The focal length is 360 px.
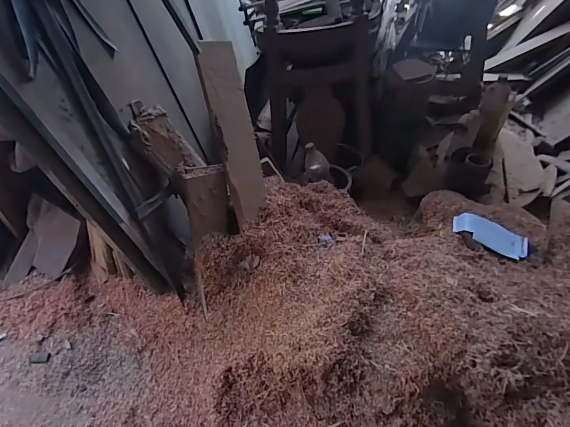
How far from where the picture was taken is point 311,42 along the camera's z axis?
1.400m

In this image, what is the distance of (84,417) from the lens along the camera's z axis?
41.20 inches

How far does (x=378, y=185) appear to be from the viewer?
5.217ft

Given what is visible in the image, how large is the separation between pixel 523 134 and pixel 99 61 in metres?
2.091

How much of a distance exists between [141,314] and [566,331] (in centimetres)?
115.8

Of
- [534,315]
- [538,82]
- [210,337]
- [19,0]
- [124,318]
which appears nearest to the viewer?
[19,0]

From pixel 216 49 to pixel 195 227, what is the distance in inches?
20.30

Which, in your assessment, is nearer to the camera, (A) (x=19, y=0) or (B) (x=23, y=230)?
(A) (x=19, y=0)

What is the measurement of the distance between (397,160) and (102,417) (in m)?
1.456

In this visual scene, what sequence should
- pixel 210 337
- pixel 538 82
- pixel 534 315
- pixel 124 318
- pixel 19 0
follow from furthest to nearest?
pixel 538 82 → pixel 124 318 → pixel 210 337 → pixel 534 315 → pixel 19 0

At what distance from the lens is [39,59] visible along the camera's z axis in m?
0.646

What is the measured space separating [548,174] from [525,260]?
79.1cm

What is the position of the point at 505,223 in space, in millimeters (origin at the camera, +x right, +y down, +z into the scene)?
(693, 34, 1200)

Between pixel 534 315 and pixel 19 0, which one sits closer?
pixel 19 0

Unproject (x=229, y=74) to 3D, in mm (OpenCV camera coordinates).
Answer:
(-167, -412, 1067)

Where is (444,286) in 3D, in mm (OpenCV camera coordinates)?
(381, 178, 901)

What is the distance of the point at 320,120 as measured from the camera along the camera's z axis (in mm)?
1521

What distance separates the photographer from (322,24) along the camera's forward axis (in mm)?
1397

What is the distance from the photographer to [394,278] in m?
0.964

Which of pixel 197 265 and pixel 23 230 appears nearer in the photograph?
pixel 197 265

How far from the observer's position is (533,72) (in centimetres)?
237.9

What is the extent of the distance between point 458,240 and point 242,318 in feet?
2.236

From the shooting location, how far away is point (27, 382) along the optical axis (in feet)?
3.643
